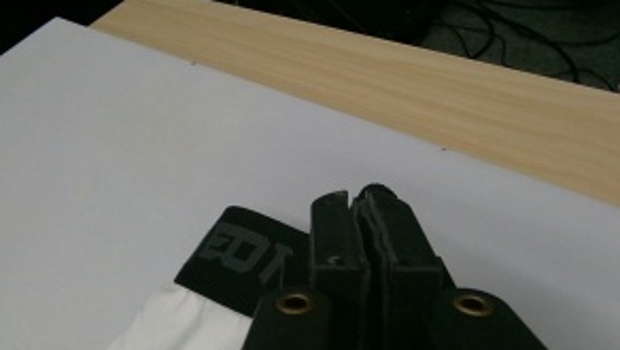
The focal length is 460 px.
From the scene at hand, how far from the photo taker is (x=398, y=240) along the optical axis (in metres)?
0.087

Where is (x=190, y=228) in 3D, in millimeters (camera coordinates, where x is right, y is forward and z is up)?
(-63, 240, -28)

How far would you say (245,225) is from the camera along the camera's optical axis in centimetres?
22.6

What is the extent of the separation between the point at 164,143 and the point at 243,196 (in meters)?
0.078

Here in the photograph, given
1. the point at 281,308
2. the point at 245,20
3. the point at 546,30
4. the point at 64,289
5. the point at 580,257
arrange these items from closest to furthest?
the point at 281,308 < the point at 580,257 < the point at 64,289 < the point at 245,20 < the point at 546,30

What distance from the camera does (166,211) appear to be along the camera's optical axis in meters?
0.252

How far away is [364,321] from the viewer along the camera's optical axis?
0.263ft

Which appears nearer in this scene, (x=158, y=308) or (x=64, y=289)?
(x=158, y=308)

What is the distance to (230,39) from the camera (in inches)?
15.72

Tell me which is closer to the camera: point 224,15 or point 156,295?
point 156,295

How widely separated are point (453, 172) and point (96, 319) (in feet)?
0.612

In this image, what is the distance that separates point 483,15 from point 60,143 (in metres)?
1.411

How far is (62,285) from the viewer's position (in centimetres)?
23.3

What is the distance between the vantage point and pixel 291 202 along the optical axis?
0.785 ft

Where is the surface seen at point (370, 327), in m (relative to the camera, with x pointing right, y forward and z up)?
(0.011, 0.083, -0.028)

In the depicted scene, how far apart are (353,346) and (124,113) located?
29.0cm

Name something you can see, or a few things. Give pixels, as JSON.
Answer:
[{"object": "black band", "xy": [236, 249]}]

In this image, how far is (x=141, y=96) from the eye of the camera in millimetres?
334
